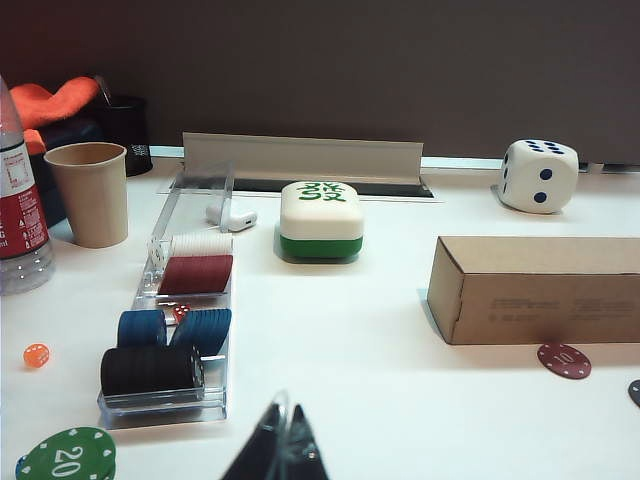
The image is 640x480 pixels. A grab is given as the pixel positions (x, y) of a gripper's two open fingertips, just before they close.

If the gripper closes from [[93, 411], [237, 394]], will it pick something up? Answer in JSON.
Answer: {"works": true}

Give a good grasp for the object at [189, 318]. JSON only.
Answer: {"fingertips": [[93, 402], [240, 388]]}

